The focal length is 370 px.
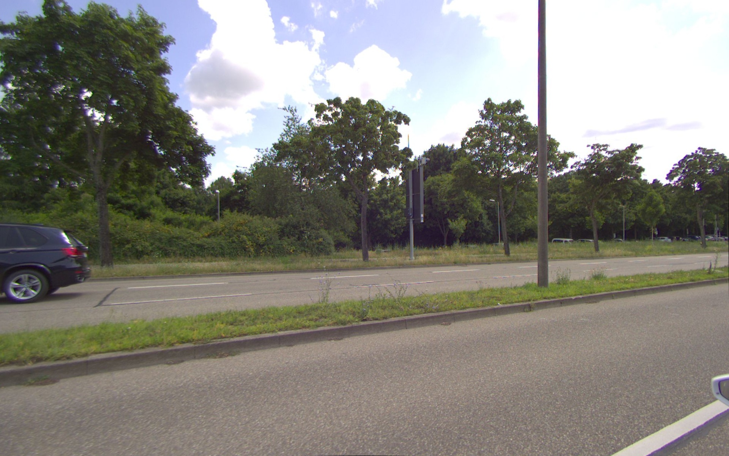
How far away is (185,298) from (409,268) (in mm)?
11310

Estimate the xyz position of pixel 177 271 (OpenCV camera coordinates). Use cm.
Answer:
(-771, 159, 1523)

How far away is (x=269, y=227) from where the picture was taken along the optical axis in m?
25.0

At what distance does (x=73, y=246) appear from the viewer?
28.8ft

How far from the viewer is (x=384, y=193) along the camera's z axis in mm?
41438

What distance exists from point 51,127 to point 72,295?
12.1 meters

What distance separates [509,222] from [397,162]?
40.3m

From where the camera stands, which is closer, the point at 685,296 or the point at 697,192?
the point at 685,296

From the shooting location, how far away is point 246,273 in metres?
15.8

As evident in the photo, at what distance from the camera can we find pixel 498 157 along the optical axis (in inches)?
993

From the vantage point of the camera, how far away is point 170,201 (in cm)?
3874

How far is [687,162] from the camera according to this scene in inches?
1796

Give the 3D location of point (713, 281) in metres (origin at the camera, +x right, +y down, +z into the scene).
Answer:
(10.90, 1.53, 11.76)

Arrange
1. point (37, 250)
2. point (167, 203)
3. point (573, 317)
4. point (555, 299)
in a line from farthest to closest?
point (167, 203) > point (37, 250) > point (555, 299) > point (573, 317)

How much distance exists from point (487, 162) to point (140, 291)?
21.8 m

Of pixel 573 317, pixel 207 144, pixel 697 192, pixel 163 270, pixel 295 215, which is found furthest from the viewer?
pixel 697 192

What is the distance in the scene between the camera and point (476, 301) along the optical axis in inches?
269

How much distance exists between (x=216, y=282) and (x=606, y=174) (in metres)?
32.3

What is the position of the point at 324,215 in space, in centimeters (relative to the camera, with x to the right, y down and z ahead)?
(-314, -107, 2765)

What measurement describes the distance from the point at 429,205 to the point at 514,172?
3276cm

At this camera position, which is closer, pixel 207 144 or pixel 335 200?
pixel 207 144

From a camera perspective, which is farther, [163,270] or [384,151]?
[384,151]

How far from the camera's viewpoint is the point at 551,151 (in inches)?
1021
